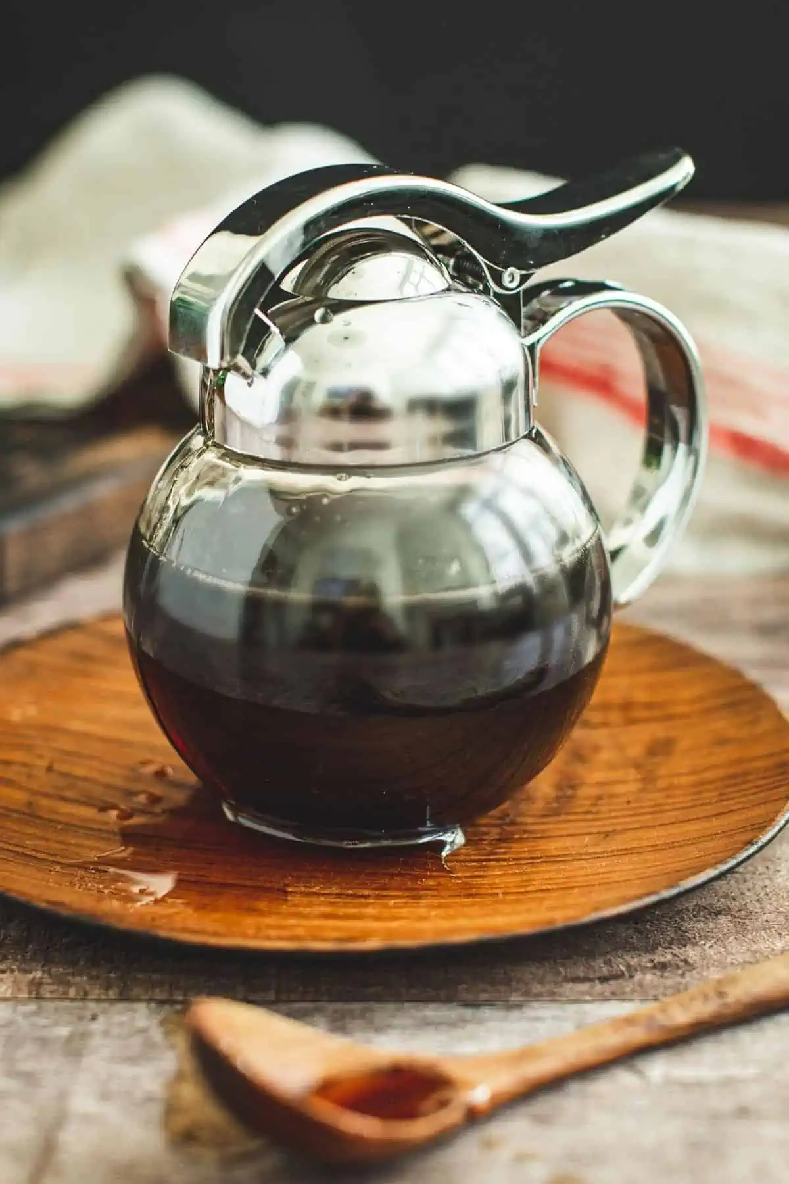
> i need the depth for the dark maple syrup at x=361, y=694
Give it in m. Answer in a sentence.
Measured from the camera, the dark maple syrup at x=361, y=694 is 0.388 m away.
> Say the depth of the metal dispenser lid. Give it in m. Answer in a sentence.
Seen from the camera, the metal dispenser lid lies at a depth of 0.390 m.
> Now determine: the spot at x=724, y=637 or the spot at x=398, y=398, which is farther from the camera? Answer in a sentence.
Seen from the camera, of the spot at x=724, y=637 and the spot at x=398, y=398 the further one is the spot at x=724, y=637.
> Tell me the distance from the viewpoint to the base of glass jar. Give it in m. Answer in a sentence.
In this image, the depth of the base of glass jar is roughly 0.414 m.
